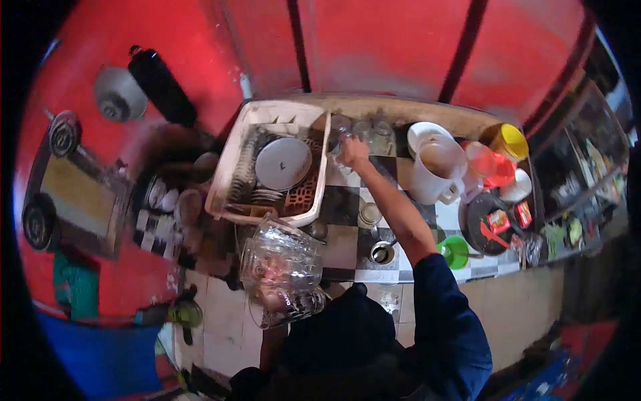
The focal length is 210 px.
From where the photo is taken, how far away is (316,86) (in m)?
0.80

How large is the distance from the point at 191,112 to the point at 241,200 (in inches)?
20.67

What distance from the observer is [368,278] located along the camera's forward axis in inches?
23.37

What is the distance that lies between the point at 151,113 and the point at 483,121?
160.2cm

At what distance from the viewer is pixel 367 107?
2.376 ft

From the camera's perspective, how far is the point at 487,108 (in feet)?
2.18

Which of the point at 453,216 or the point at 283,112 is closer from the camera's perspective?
the point at 453,216

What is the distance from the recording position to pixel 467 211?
60.9cm

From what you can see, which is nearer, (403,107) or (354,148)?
(354,148)

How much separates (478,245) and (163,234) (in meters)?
1.50

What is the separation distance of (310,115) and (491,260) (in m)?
0.86

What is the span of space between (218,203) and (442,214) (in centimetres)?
74.3

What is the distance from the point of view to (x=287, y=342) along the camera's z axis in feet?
1.41

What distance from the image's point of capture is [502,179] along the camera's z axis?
55.9 centimetres

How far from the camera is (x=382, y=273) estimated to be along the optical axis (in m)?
0.59

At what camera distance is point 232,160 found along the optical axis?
2.121ft

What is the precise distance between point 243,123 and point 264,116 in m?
0.10

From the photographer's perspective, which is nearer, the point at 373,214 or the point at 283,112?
the point at 373,214

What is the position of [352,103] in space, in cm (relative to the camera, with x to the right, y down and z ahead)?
(8.8, -34.1, 72.4)

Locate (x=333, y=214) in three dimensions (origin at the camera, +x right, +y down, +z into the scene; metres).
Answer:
(0.015, 0.066, 0.675)

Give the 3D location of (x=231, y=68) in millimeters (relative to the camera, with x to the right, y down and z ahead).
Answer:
(-347, -447, 574)
